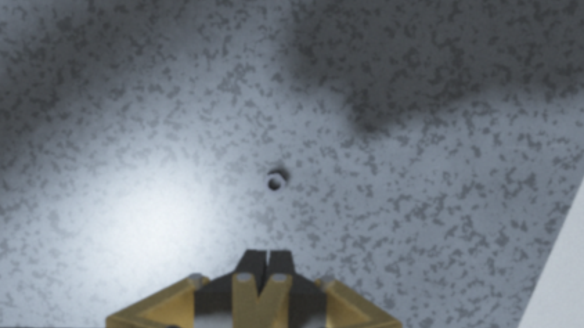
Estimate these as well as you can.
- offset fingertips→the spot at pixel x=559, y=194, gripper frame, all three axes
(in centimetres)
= 17.7 to the right, 0.3 up, 9.3 forward
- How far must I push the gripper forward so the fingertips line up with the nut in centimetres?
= 9.1
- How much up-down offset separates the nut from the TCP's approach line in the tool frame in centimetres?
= 0.7 up
